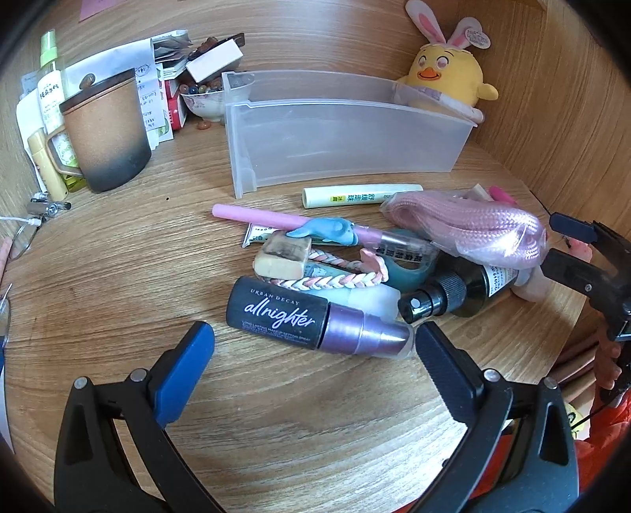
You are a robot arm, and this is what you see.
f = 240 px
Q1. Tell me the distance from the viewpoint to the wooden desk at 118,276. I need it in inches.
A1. I'd say 4.9 inches.

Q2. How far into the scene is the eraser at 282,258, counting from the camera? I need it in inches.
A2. Somewhere near 4.4 inches.

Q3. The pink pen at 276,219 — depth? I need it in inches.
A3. The pink pen at 276,219 sits about 5.6 inches away.

